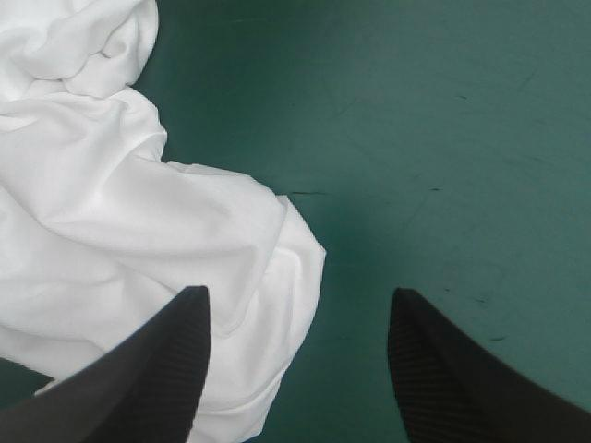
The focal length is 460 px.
the rounded T-shirt @ <112, 212> depth from viewpoint	26.2 cm
the spot at pixel <399, 297> depth from viewpoint	11.2 cm
the spot at pixel <532, 158> depth from viewpoint	26.0 cm
the spot at pixel <504, 345> depth from viewpoint	26.1 cm
the spot at pixel <252, 424> depth from viewpoint	26.5 cm
